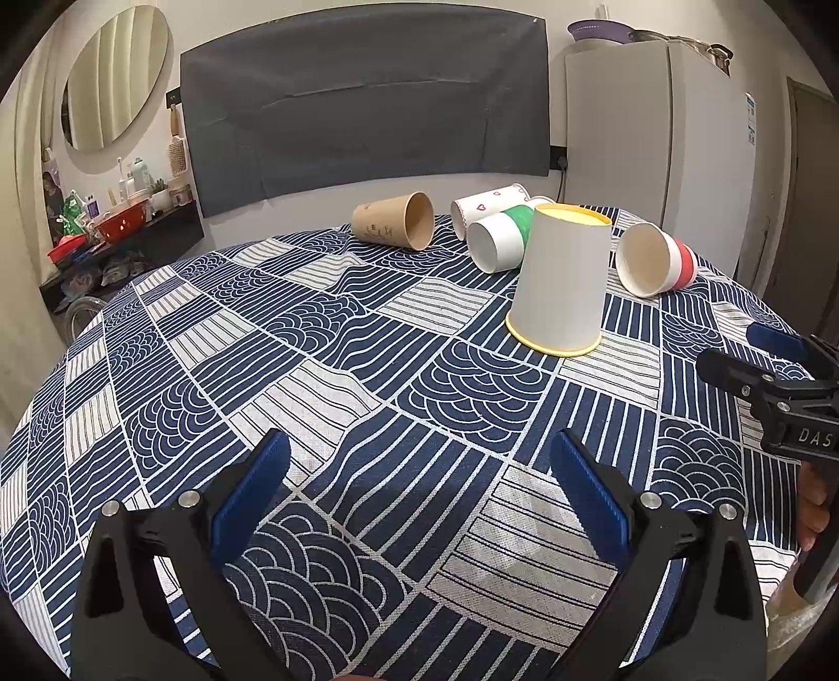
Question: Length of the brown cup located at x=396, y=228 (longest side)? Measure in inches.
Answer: 4.1 inches

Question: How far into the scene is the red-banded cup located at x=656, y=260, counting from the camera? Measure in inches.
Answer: 9.6 inches

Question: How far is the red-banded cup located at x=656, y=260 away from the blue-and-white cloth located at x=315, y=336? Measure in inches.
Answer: 12.6 inches

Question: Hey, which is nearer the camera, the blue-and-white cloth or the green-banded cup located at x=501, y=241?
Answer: The blue-and-white cloth

